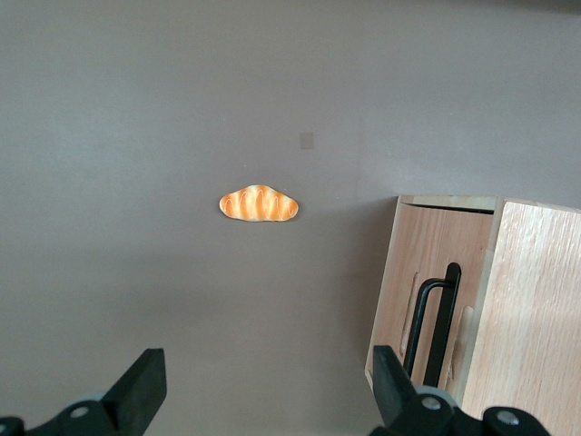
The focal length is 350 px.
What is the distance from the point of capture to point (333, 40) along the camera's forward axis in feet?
2.025

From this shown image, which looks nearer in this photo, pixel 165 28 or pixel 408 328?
pixel 408 328

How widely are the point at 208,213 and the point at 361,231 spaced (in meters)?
0.281

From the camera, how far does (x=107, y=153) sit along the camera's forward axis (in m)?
0.632

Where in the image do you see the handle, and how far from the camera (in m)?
(444,323), 0.383 m

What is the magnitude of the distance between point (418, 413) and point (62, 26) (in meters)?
0.787

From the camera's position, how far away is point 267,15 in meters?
0.614

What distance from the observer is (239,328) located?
0.656 m

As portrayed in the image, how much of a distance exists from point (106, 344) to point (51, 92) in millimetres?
471

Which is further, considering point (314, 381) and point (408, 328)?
point (314, 381)

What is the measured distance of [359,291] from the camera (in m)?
0.650

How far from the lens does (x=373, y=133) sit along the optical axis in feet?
2.066

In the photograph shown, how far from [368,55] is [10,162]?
670 mm

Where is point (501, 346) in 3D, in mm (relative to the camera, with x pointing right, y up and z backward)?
(190, -112, -319)

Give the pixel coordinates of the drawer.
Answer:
(427,282)

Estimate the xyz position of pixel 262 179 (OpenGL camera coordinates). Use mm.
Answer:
(-55, 79, -635)

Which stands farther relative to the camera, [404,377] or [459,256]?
[459,256]

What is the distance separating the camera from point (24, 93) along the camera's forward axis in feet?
2.046

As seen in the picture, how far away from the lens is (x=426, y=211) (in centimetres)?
49.9
